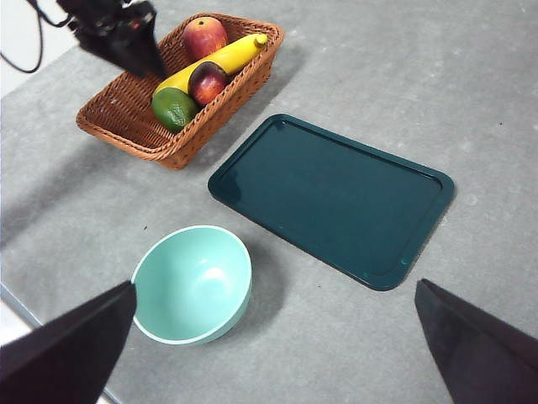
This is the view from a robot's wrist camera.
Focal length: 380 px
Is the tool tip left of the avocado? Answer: no
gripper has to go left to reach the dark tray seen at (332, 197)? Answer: no
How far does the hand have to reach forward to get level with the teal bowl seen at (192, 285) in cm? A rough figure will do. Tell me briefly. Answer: Close to 24 centimeters.
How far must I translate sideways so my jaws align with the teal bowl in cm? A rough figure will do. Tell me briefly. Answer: 9 centimeters left to line up with the teal bowl.
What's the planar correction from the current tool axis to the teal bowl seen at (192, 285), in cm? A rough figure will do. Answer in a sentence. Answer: The sideways and vertical offset from the gripper's axis to the teal bowl seen at (192, 285) is 9 centimeters left and 16 centimeters down.
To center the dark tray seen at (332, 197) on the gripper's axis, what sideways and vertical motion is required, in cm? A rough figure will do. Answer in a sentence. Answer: To center the dark tray seen at (332, 197) on the tool axis, the gripper moves 7 centimeters right and 9 centimeters down.
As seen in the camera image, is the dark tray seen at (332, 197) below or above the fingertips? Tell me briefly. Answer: In the camera image, the dark tray seen at (332, 197) is above the fingertips.
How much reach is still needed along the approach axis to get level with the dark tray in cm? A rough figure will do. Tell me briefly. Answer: The dark tray: 31 centimeters.
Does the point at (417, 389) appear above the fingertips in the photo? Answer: No.
